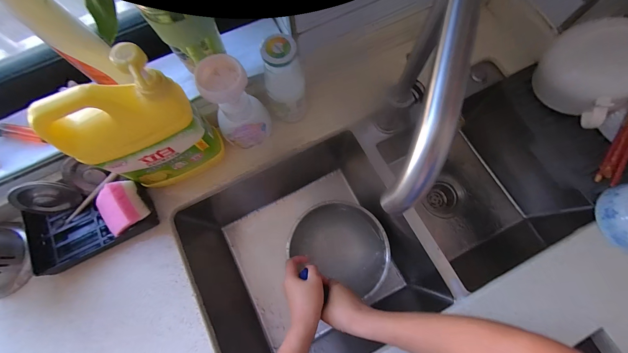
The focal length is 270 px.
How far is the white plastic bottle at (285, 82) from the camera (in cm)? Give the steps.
Opposite edges: (277, 33), (290, 121)
Physical size ≈ 14.1 cm
Apparent size = sqrt((290 - 277)^2 + (121 - 33)^2) = 89 px
Distance = focal length * physical size / apparent size = 270 * 14.1 / 89 = 42.8 cm
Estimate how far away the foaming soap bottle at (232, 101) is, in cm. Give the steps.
Opposite edges: (207, 56), (256, 145)
Physical size ≈ 15.7 cm
Apparent size = sqrt((256 - 207)^2 + (145 - 56)^2) = 102 px
Distance = focal length * physical size / apparent size = 270 * 15.7 / 102 = 41.6 cm
